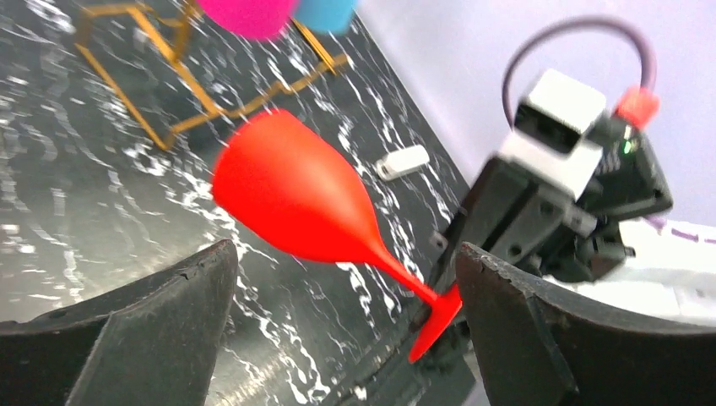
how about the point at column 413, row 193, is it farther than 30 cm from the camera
Yes.
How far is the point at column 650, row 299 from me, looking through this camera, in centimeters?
38.6 cm or so.
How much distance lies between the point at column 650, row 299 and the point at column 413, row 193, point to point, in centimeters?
I get 35.5 cm.
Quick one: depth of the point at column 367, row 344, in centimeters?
Somewhere near 47.2 cm.
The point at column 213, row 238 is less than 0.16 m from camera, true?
No.
